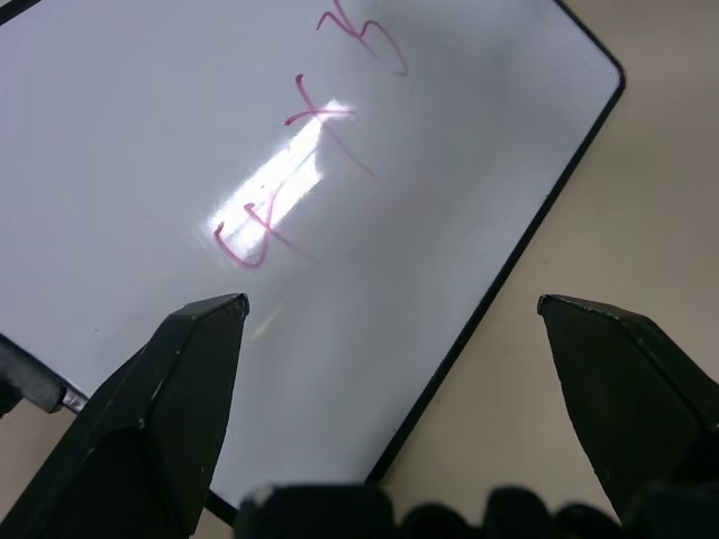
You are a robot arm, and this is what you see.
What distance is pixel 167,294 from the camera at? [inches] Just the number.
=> 5.7
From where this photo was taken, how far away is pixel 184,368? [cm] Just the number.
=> 6.8
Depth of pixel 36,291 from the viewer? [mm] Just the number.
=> 133
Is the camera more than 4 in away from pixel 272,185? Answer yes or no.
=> yes
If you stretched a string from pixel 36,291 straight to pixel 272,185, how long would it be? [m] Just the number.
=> 0.082
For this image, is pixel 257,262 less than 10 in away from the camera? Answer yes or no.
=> yes
